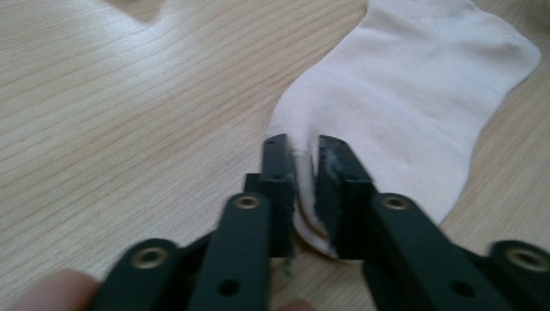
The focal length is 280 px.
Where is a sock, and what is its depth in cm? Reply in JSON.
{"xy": [404, 92], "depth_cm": 13.2}
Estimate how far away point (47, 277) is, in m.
0.089
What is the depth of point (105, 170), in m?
0.108
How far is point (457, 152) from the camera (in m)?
0.113
